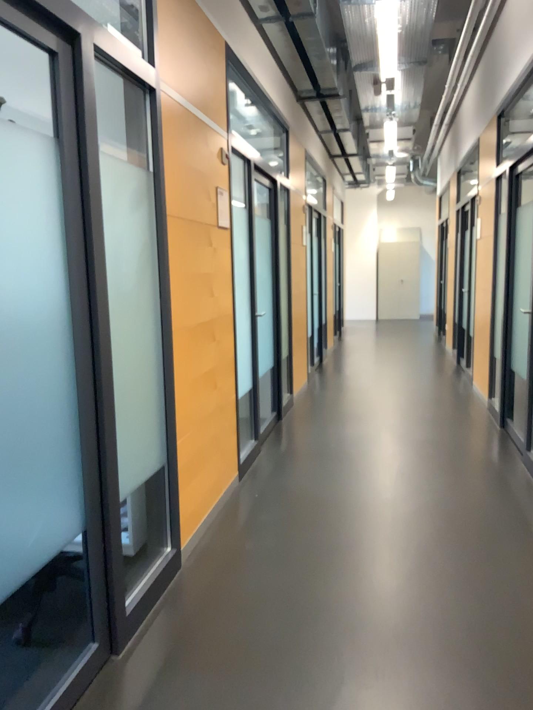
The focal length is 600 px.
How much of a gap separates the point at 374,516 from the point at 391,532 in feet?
0.70

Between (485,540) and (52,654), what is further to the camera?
(485,540)

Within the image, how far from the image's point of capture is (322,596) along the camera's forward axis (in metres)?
2.45

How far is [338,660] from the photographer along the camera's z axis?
80.8 inches

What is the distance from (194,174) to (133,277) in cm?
76

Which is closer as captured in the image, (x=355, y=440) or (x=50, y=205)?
(x=50, y=205)

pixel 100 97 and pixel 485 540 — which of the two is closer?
pixel 100 97

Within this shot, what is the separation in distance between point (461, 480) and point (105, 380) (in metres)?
2.54

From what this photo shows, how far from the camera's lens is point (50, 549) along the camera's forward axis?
1764mm

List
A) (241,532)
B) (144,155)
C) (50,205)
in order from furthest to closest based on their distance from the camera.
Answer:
(241,532), (144,155), (50,205)

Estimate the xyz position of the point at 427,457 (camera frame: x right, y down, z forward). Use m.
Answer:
(1.11, 0.73, 4.14)

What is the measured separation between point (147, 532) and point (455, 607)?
1407 millimetres

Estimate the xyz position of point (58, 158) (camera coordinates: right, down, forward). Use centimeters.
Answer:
(-63, -59, 181)

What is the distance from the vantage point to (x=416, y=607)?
2352 mm

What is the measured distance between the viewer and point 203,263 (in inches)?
119

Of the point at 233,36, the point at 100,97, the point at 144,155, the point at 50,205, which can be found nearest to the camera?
the point at 50,205

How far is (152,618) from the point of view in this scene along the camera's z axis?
2322mm

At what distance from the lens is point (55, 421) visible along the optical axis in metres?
1.79

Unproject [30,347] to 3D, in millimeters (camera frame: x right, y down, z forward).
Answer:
(-658, -17, 1657)

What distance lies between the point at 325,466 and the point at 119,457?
2.00 meters

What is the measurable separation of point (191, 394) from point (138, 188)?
0.99 meters

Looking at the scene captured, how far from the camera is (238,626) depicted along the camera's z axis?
7.40 ft

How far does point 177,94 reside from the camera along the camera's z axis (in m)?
2.70
